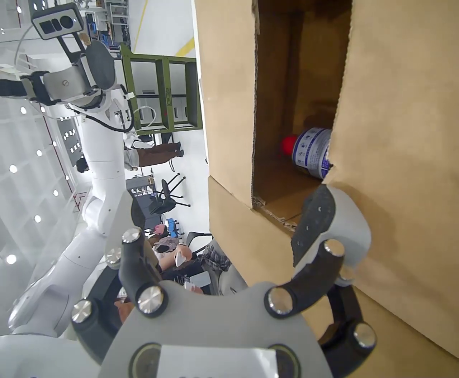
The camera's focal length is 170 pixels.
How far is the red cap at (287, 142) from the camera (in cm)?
26.4
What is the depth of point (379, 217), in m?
0.084
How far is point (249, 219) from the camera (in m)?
0.203
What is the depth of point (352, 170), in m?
0.089
